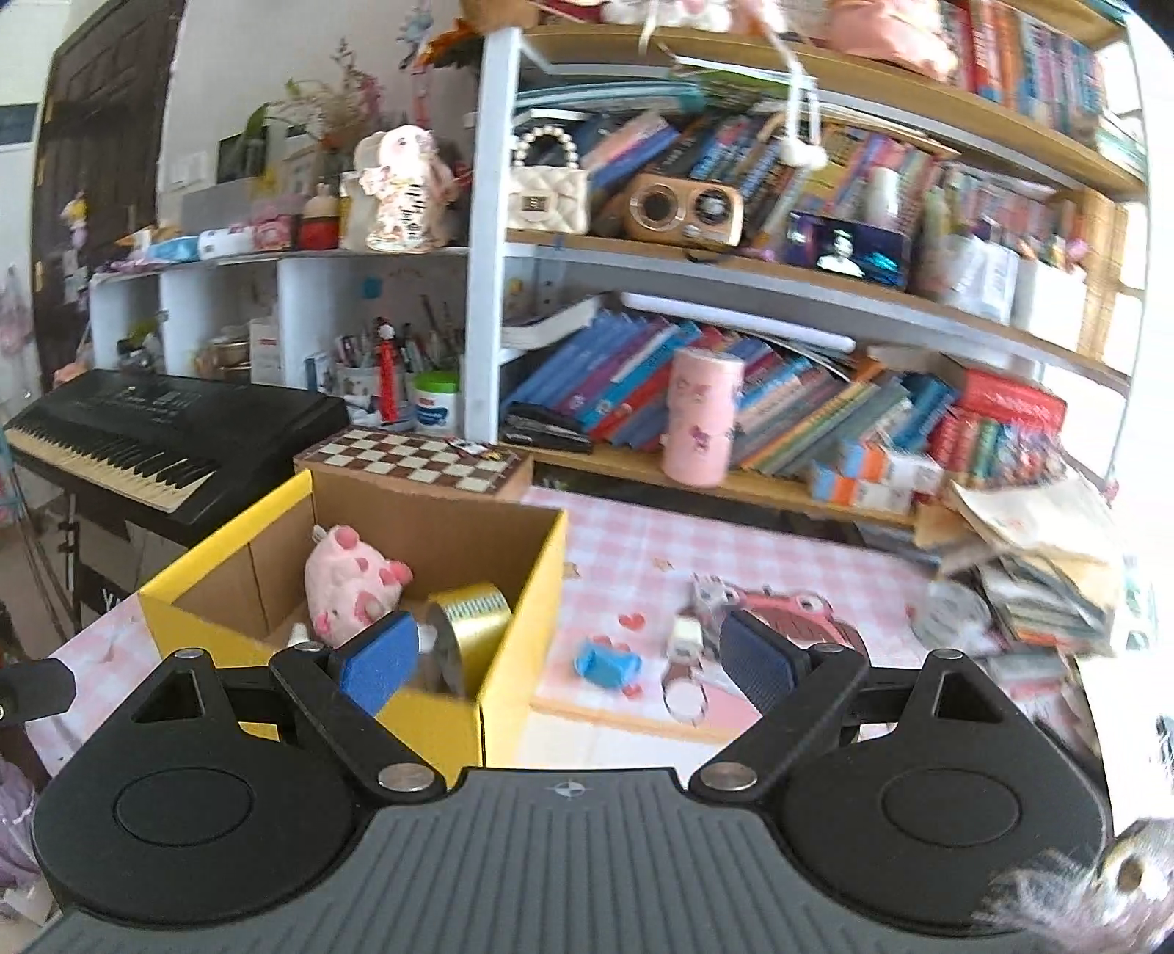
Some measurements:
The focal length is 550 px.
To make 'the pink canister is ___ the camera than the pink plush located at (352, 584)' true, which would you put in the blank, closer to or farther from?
farther from
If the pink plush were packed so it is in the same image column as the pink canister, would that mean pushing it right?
yes
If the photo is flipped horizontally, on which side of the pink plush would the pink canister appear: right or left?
left
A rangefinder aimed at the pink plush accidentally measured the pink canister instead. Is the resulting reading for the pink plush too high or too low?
too high
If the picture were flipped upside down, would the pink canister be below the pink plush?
yes
